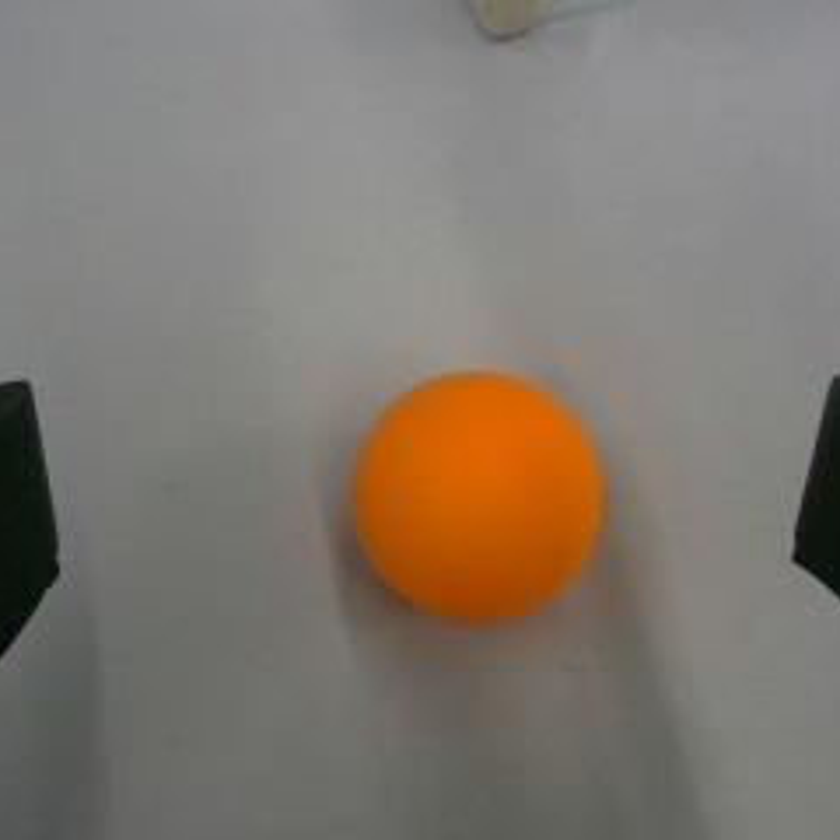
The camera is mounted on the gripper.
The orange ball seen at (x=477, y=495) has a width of 3.8 centimeters.
